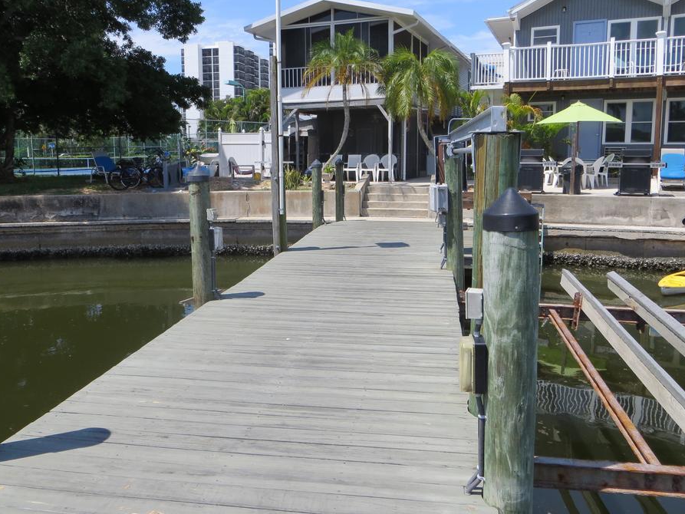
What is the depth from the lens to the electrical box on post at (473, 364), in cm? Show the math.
Edge pixels: (473, 335), (473, 394)
Actual size across the view: about 26.0 cm
Size in pixels = 394 - 335 = 59 px
Focal length: about 610 px
Distance = focal length * actual size / size in pixels = 610 * 26.0 / 59 = 268.8 cm
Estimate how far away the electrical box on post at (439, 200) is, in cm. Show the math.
Edge pixels: (438, 184), (438, 212)
Actual size across the view: about 35.0 cm
Size in pixels = 212 - 184 = 28 px
Distance = focal length * actual size / size in pixels = 610 * 35.0 / 28 = 762.5 cm
